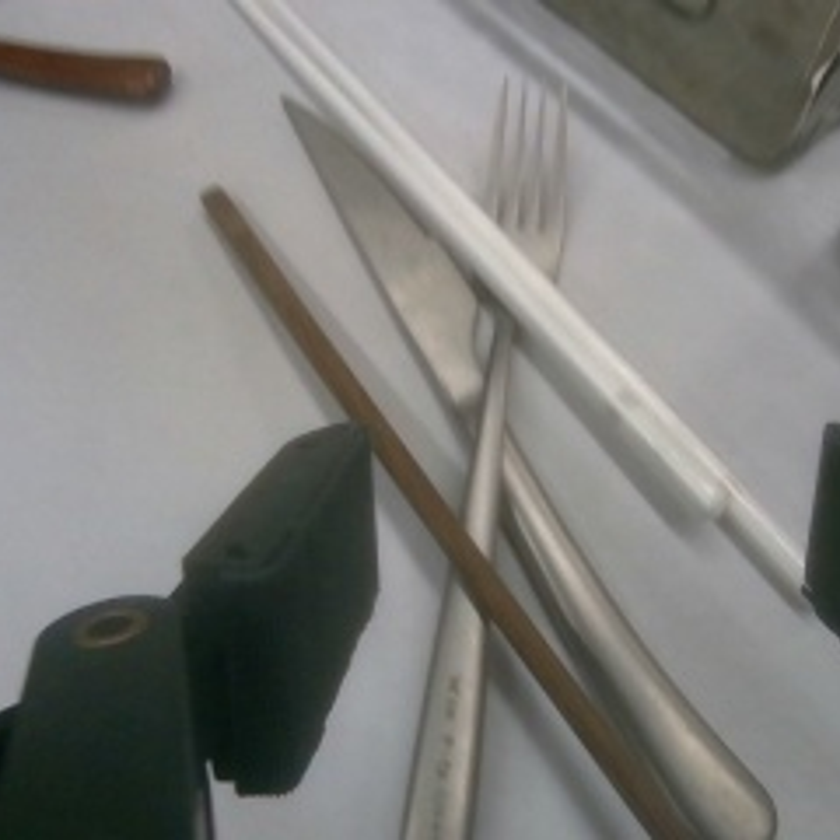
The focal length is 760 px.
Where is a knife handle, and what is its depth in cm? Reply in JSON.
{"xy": [719, 796], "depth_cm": 15.3}
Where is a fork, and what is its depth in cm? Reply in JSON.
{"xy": [526, 166], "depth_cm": 22.2}
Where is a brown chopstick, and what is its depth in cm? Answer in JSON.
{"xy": [502, 610], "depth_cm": 15.7}
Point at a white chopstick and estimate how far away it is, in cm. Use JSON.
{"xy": [603, 383], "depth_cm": 18.4}
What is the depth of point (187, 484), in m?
0.181
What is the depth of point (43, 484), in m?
0.180
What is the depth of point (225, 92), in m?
0.231
